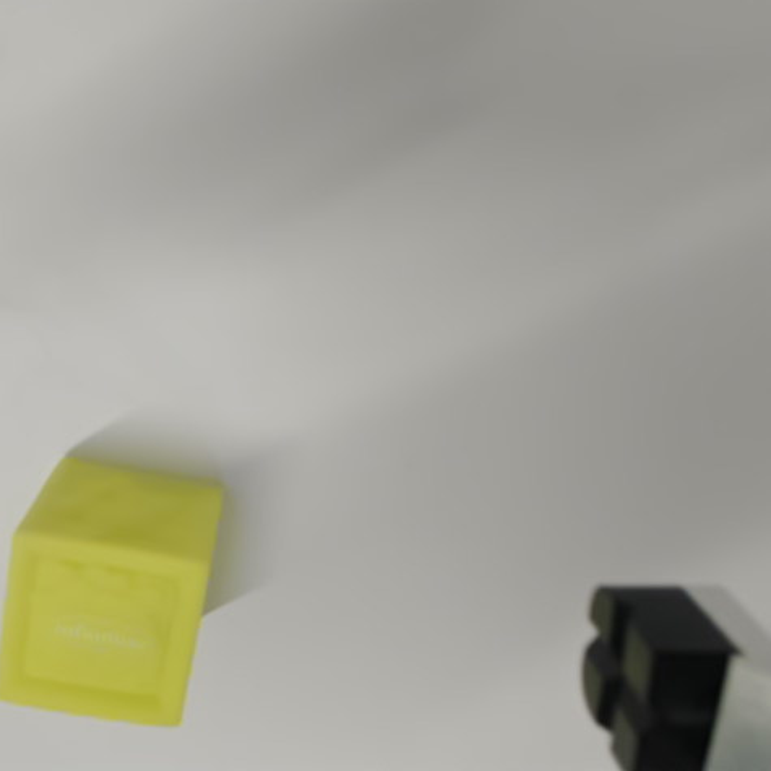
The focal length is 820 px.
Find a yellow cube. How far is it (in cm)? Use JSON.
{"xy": [114, 542], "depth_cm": 23.3}
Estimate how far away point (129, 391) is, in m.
0.269
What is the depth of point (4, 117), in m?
0.245
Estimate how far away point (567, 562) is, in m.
0.284
